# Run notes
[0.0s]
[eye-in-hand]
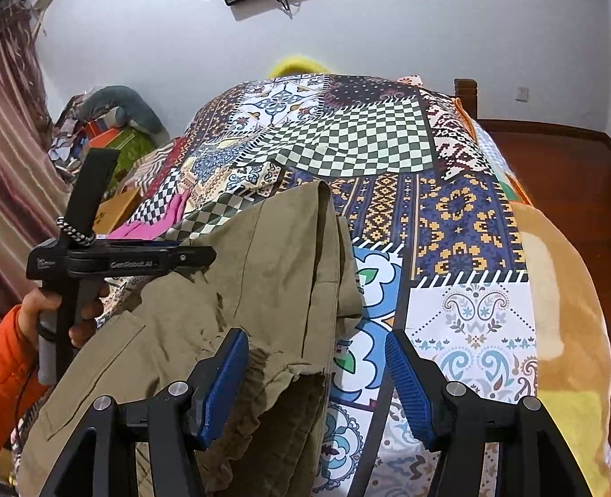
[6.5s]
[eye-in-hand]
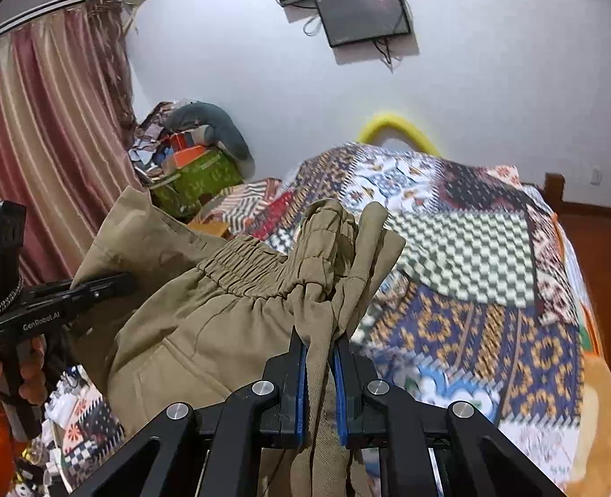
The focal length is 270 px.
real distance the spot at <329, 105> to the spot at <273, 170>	584 millimeters
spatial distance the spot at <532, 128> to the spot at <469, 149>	389 millimeters
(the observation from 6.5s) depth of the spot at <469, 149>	1171 millimeters
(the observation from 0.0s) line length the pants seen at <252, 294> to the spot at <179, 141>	620 millimeters
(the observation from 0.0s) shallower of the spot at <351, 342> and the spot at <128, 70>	The spot at <351, 342>
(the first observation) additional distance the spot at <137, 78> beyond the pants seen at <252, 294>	1014 millimeters
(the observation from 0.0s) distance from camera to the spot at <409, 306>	193 millimeters
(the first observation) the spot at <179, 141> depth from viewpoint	633 millimeters
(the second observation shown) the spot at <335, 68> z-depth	1185 millimeters
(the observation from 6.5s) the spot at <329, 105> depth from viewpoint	1335 millimeters
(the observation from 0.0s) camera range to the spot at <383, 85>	444 millimeters
